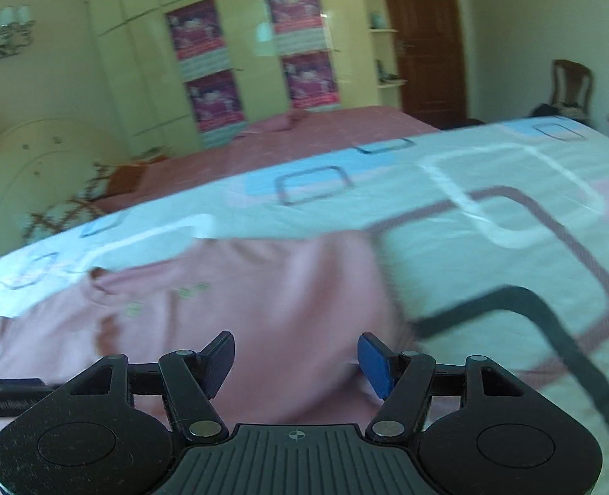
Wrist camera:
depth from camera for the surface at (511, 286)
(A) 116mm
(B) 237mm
(B) 237mm
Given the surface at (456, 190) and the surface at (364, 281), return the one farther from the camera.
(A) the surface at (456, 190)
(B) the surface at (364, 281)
(A) the surface at (456, 190)
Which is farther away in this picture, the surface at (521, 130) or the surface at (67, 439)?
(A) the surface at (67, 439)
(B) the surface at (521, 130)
(B) the surface at (521, 130)
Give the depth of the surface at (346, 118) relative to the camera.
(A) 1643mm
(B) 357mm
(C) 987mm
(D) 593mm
(A) 1643mm
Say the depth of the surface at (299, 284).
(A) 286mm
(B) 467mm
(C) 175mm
(A) 286mm
